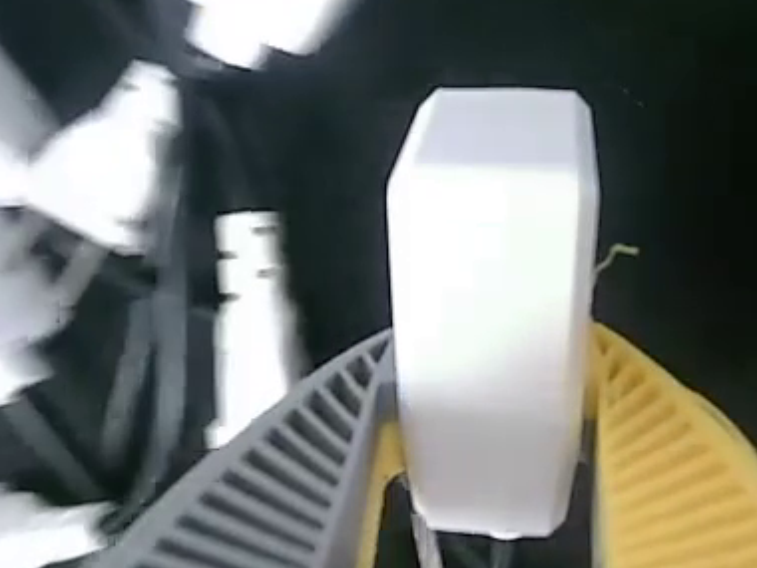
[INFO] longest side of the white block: 5.9 cm
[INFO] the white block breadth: 2.4 cm
